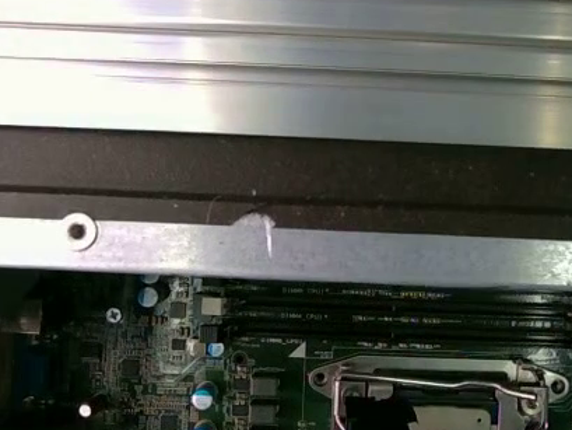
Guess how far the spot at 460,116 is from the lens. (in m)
0.241 m
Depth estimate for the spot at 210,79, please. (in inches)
9.8 in
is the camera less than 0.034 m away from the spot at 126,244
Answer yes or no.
no
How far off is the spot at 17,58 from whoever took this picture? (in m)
0.256 m
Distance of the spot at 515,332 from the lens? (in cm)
21.3 cm
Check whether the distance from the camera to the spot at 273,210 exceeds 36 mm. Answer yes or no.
yes
